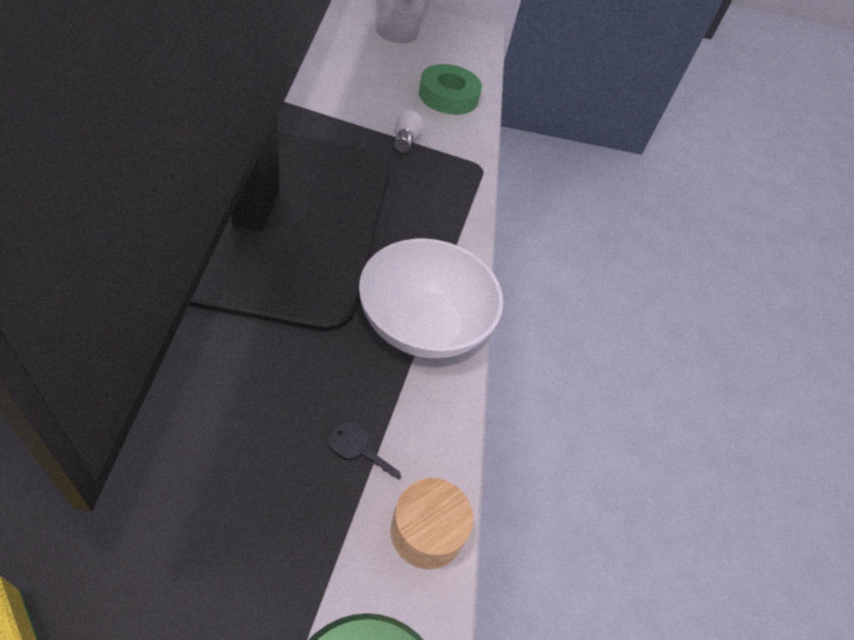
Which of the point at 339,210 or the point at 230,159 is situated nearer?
the point at 230,159

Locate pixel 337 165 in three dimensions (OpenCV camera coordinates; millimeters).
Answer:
(-84, -145, 590)

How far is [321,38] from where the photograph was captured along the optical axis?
0.741 meters

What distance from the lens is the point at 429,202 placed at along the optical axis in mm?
594

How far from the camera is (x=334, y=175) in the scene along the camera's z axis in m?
0.581

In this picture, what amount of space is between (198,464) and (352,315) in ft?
0.514

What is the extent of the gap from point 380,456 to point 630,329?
3.704ft

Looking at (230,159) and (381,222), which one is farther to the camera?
(381,222)

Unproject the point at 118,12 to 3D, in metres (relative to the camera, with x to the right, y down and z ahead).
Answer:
(-0.105, -0.104, 0.213)

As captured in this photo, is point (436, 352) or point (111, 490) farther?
point (436, 352)

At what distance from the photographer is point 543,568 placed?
3.520 ft

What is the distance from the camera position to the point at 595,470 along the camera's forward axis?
3.952 ft

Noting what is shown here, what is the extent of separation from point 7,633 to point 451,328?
1.084ft

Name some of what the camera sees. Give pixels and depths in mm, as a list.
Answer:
- cylinder (431, 523): 377 mm

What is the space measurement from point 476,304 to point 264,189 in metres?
0.193

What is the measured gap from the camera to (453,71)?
70.8cm

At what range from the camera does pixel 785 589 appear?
3.673 ft

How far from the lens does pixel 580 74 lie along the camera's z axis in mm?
1697
